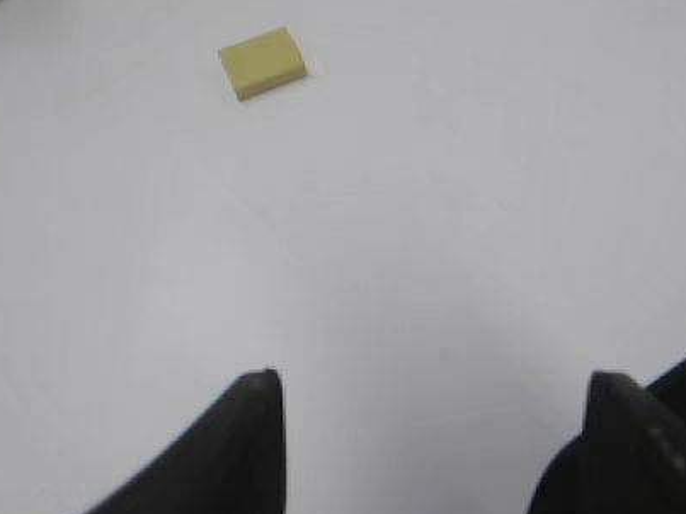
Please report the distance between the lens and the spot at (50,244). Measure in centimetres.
35.0
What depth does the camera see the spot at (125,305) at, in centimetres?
34.1
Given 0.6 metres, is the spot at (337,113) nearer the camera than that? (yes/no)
yes
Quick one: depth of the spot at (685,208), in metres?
0.334
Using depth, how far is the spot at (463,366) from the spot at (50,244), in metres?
0.173
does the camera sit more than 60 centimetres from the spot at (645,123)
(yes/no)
no
